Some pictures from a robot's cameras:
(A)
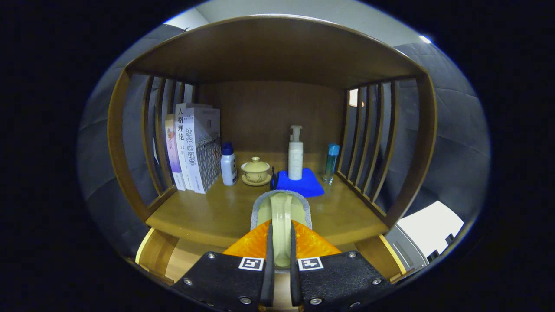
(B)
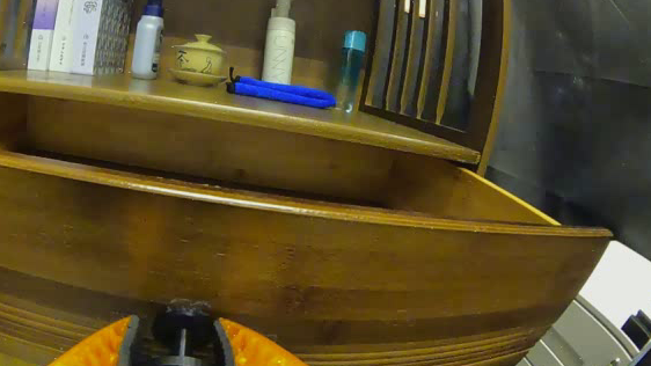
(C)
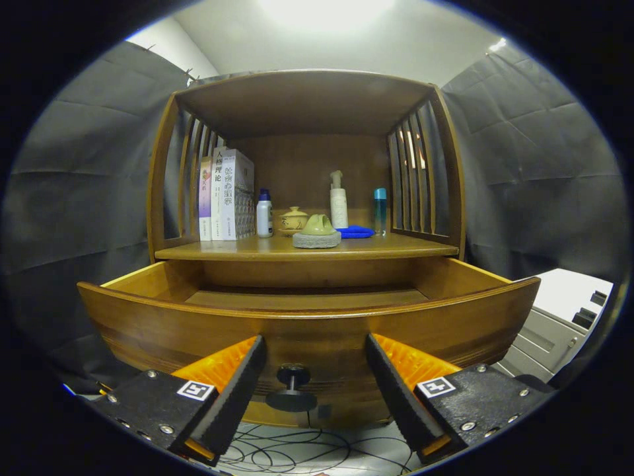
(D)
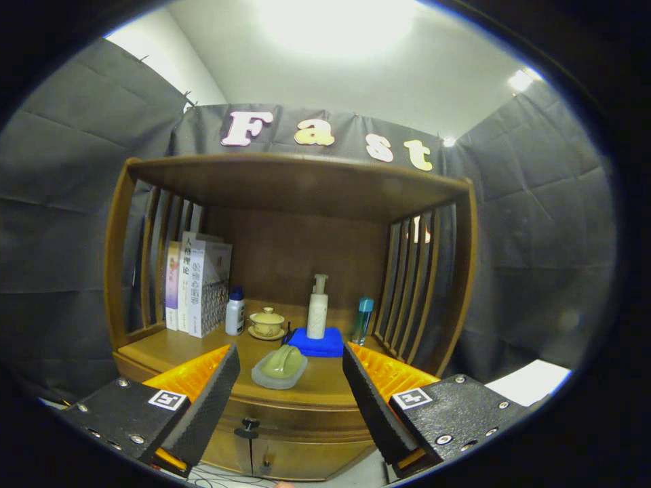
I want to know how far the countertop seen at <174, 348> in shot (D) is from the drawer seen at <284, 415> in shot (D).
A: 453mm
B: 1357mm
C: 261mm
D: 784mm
C
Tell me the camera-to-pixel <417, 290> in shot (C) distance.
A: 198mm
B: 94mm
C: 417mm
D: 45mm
C
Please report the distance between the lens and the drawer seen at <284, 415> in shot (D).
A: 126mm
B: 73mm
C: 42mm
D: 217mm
D
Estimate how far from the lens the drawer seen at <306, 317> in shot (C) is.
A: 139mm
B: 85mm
A
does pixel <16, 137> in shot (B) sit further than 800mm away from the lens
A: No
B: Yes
A
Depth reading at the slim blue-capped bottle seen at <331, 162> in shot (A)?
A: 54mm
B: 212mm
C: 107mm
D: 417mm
D
